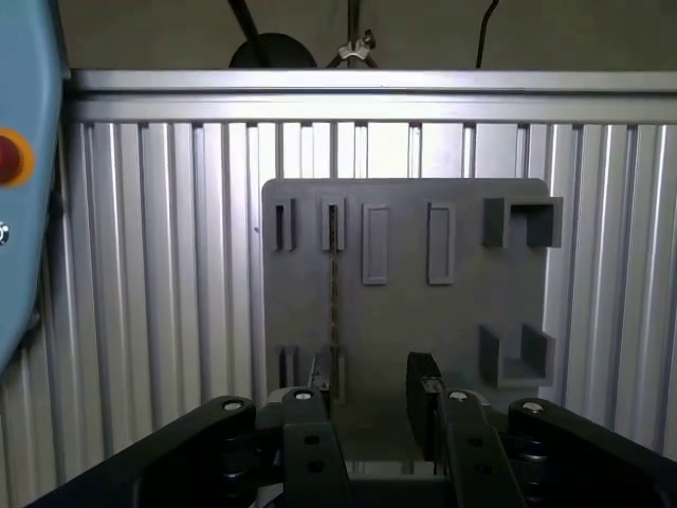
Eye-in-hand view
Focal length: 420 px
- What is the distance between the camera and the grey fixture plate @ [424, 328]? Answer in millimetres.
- ~309 millimetres.
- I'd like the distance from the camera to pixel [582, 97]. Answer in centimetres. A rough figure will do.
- ~30 centimetres.
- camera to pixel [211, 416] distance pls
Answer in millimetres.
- ~101 millimetres.
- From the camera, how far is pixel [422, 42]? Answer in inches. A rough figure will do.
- ~40 inches.
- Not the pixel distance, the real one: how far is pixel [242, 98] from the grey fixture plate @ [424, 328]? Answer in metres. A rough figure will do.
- ~0.21 metres.
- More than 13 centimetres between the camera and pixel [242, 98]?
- Yes.
